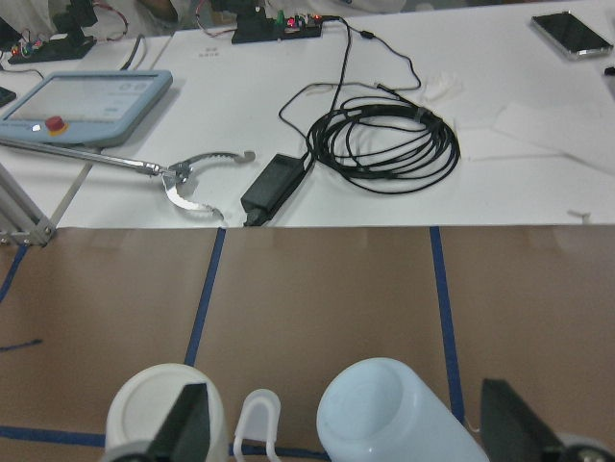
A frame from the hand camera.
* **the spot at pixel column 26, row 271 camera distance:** 514 millimeters
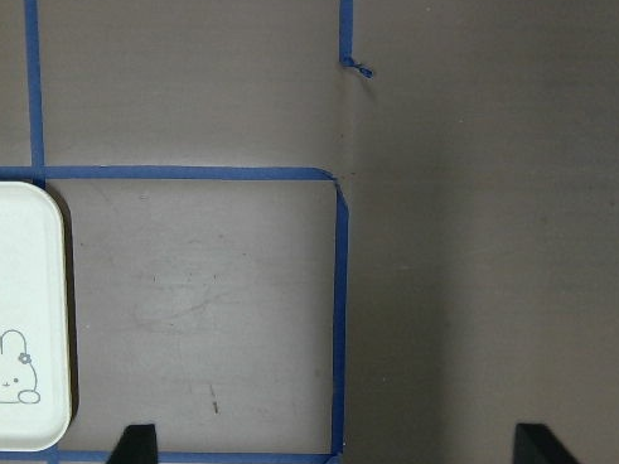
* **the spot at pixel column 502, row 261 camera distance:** 473 millimeters
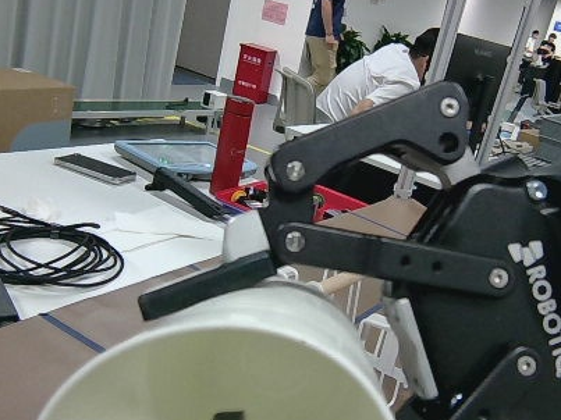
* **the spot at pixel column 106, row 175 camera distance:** 1411 millimeters
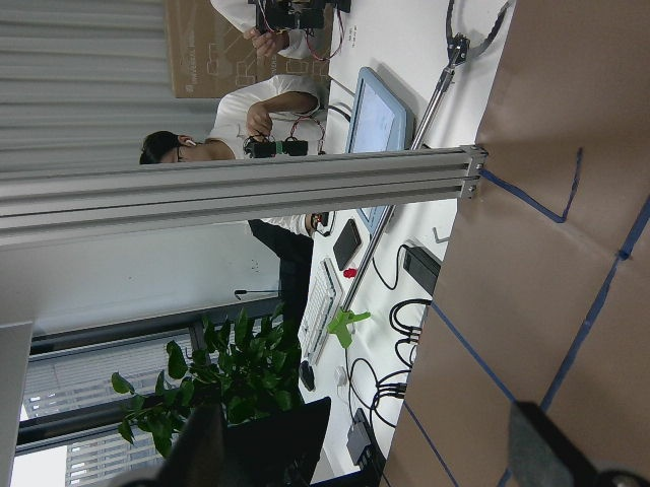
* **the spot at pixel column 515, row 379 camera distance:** 603 millimeters
